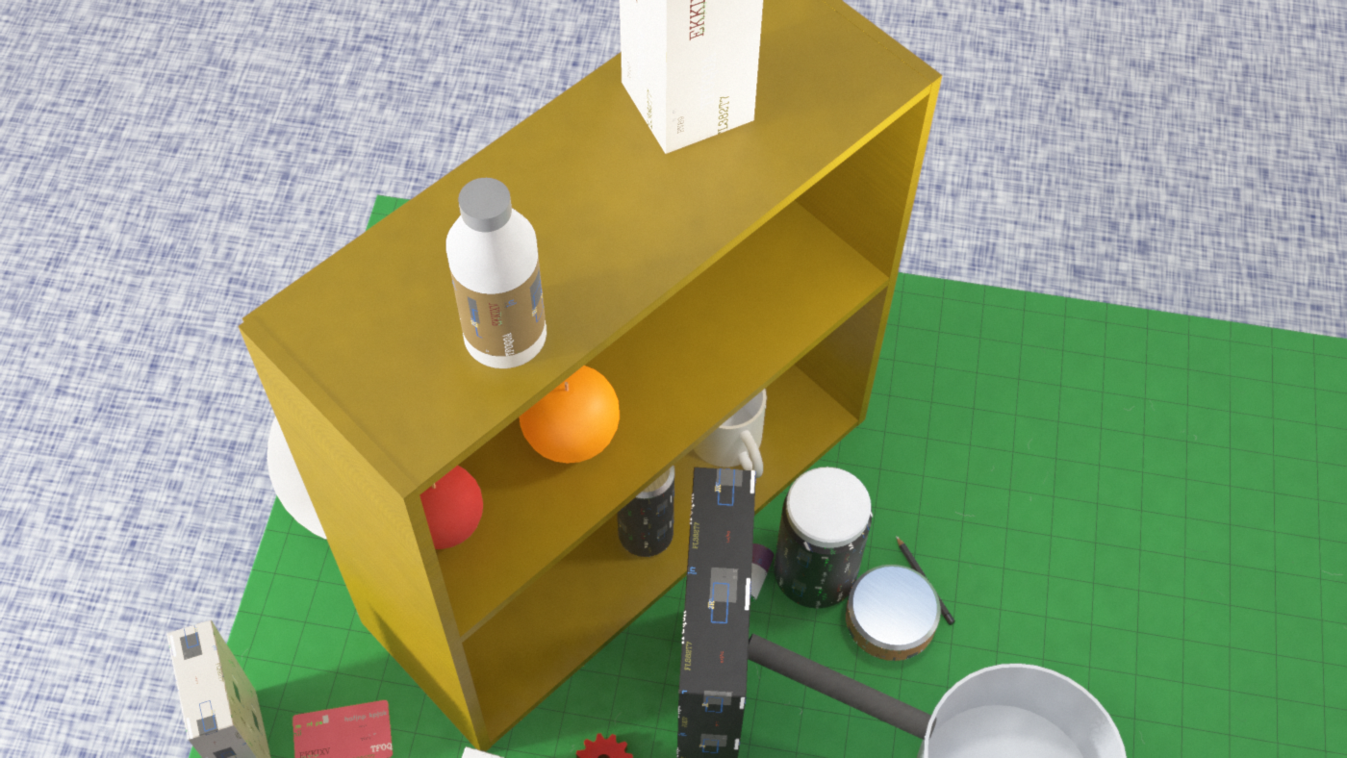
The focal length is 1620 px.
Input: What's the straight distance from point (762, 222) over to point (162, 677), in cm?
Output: 134 cm
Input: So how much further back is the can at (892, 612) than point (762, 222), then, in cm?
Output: 36 cm
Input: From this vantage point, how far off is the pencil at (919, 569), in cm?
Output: 154 cm
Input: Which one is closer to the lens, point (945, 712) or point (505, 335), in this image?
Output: point (505, 335)
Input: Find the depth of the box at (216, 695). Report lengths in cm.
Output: 130 cm
